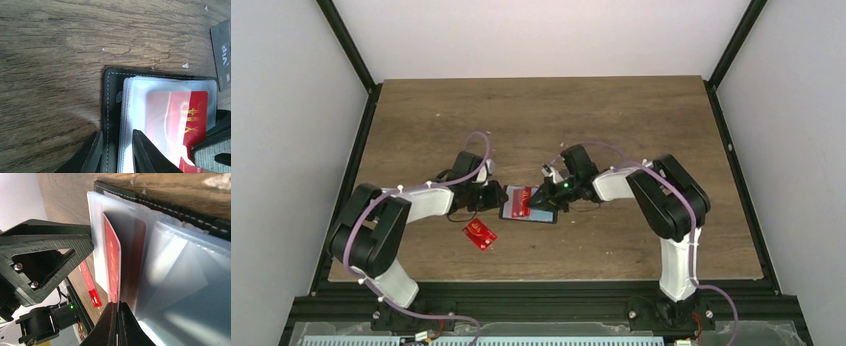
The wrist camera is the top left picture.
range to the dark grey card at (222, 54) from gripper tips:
18.2 cm.
